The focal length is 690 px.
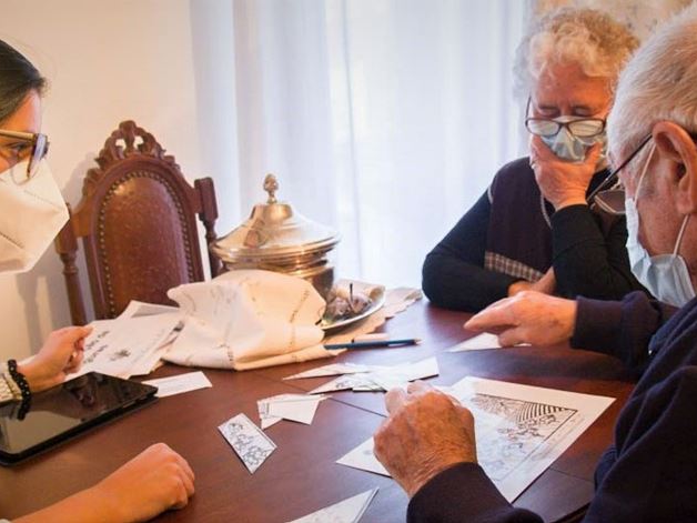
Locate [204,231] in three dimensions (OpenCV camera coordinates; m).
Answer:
(-0.50, -0.10, 2.39)

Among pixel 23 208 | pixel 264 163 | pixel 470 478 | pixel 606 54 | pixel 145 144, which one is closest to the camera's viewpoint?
pixel 470 478

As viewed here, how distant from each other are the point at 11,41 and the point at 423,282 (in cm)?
130

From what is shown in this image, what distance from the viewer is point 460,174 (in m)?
2.74

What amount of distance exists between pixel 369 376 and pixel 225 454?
342 mm

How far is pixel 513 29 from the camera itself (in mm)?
2619

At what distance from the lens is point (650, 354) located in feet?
3.72

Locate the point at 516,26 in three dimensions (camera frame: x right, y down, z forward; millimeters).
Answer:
(631, -885, 2617)

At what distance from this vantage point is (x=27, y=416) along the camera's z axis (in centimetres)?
113

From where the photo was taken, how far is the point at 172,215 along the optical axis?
81.6 inches

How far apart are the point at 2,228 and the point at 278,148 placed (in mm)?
1546

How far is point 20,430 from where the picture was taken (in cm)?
107

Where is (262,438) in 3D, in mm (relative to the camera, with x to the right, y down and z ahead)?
(-126, 259, 1006)

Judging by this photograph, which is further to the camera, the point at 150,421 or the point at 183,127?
the point at 183,127

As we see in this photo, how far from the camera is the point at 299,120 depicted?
2.49m

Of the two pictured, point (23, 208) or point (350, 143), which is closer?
point (23, 208)

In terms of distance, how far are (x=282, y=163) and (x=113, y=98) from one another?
65 centimetres

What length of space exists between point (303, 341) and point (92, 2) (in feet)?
4.48

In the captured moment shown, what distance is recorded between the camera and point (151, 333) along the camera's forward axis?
4.85ft

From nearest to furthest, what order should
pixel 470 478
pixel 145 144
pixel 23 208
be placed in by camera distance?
pixel 470 478 < pixel 23 208 < pixel 145 144

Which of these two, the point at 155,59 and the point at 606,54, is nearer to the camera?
the point at 606,54

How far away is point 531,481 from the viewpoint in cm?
86

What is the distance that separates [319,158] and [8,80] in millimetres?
1606
